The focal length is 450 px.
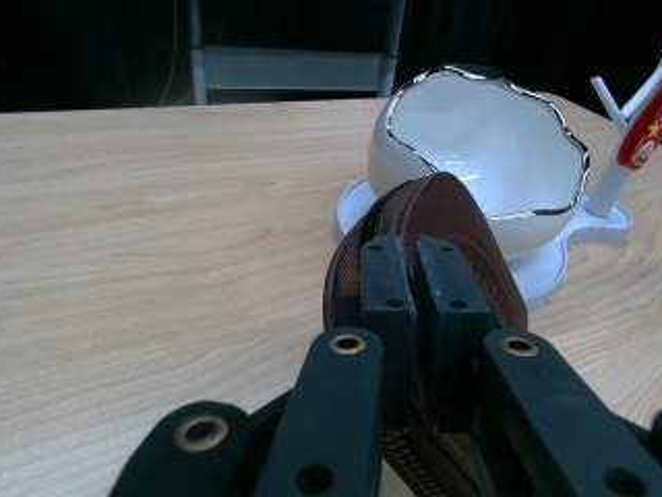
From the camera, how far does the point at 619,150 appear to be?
301 millimetres

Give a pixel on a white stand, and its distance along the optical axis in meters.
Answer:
(559, 268), 0.299 meters

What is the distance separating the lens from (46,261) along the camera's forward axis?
275 millimetres

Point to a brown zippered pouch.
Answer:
[441, 212]

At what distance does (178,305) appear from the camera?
258 mm

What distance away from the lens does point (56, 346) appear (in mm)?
228

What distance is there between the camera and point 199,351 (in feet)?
0.770

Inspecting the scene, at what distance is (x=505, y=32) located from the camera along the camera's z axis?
161.9cm

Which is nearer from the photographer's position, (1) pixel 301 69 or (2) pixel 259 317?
(2) pixel 259 317

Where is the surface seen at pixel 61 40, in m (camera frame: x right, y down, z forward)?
(-0.849, -0.657, 1.471)

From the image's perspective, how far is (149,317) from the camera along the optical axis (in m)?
0.249

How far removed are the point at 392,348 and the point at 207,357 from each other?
0.173 meters

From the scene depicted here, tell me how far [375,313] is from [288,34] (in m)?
1.820

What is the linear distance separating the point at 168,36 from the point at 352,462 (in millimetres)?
1885

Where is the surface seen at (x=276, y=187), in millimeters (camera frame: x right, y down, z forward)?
(-44, -50, 372)

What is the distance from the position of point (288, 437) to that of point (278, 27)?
6.012 ft

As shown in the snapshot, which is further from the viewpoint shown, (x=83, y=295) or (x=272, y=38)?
(x=272, y=38)

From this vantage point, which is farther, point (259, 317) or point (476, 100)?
point (476, 100)

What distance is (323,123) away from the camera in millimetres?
489
